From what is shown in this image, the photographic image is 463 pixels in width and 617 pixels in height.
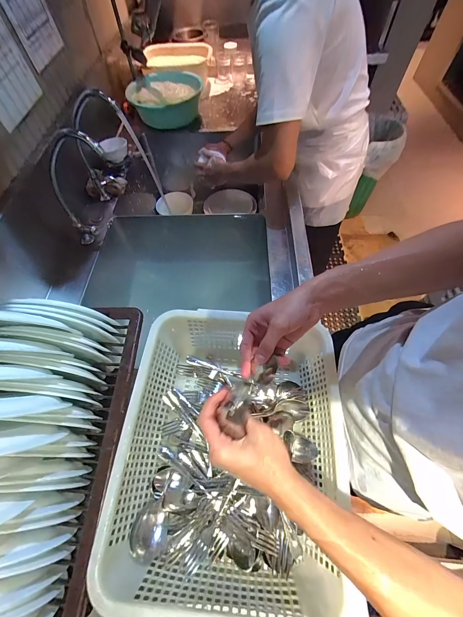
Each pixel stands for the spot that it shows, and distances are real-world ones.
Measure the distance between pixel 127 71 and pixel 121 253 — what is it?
0.880 m

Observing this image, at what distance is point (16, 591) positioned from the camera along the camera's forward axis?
300 millimetres

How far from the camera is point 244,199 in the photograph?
124.2 cm

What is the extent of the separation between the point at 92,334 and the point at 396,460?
52.3cm

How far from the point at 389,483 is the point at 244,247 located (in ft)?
2.354

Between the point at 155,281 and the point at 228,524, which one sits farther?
the point at 155,281

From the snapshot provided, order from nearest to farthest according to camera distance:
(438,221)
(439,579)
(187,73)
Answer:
(439,579) < (187,73) < (438,221)

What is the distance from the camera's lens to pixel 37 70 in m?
0.699

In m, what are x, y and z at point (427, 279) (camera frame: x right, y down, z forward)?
(0.251, -0.037, 0.327)

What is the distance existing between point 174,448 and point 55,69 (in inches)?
43.30

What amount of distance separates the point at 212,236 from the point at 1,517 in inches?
31.20

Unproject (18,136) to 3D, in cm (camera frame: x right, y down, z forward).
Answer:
(-53.5, -43.2, 64.1)

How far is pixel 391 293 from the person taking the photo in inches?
13.55

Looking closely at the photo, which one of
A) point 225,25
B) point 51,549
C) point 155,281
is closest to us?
point 51,549

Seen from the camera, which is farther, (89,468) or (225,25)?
(225,25)

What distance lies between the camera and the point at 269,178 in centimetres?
75.0

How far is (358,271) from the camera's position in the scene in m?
0.348

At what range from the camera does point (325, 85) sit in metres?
0.607

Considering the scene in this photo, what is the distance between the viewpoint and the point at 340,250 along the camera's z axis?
1767 mm

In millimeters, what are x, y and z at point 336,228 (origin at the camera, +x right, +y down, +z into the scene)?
(417, -320, 1017)

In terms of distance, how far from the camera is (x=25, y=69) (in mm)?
660

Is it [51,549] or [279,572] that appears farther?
[279,572]

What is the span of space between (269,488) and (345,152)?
88.3 cm
